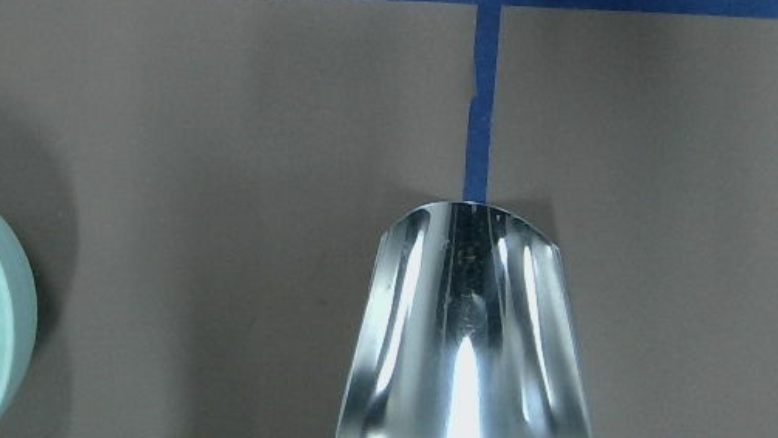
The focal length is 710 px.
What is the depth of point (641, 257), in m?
0.299
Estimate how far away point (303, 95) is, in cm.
31.5
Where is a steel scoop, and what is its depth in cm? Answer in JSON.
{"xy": [466, 407], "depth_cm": 27.8}
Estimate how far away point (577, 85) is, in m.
0.301
